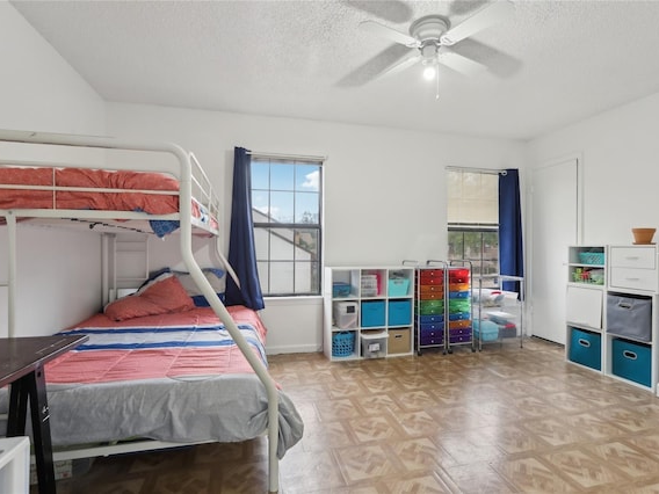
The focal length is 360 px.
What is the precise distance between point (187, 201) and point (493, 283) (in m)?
4.17

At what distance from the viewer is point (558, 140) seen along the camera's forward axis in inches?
168

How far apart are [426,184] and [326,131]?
1.37 m

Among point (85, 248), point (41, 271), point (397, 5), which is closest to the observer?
point (397, 5)

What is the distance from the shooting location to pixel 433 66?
2.42 m

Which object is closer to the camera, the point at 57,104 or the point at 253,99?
the point at 57,104

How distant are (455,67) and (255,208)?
237 centimetres

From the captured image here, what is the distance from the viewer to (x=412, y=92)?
328 cm

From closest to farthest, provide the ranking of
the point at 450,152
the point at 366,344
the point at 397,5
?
the point at 397,5, the point at 366,344, the point at 450,152

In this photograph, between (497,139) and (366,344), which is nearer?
(366,344)

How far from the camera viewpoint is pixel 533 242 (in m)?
4.64

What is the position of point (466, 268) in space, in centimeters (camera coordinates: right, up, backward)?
(154, -24, -408)

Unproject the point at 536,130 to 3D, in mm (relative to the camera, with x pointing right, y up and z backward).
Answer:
(2468, 1390, -4328)

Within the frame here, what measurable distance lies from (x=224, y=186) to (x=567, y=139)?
3.88 metres

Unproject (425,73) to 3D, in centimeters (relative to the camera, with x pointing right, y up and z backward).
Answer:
(64, 116, -242)

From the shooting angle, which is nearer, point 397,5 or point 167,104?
point 397,5

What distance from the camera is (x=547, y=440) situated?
218 cm

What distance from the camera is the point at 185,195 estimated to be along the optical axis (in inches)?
61.0

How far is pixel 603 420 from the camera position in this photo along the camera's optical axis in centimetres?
244

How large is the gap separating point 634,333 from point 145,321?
4.07 m

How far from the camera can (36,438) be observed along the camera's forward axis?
1.17 metres

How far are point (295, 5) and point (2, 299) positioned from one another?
2.46 meters

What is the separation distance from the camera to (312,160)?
4.07 metres
